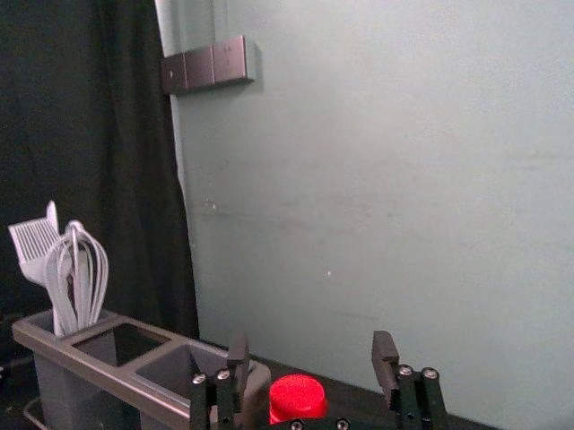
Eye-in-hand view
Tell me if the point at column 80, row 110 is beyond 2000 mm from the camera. no
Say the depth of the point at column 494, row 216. I'd say 604 mm.
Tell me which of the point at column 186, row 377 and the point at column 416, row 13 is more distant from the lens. The point at column 416, row 13 is further.
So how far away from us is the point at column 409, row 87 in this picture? Approximately 638 mm.
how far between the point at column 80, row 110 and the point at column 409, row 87 About 708 mm, straight-line.
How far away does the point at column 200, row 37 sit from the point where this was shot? About 853 mm.
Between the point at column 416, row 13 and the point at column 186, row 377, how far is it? ~665 mm
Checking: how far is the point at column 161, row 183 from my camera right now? It's 913 mm away.
